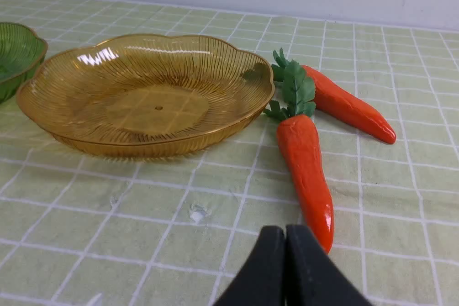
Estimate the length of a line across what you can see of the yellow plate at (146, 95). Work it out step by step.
True size ≈ 24.0 cm
Opposite edges: (17, 96), (272, 96)
Size in pixels = 272 − 17 = 255 px
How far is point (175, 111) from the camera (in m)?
0.452
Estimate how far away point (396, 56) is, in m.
0.619
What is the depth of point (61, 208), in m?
0.326
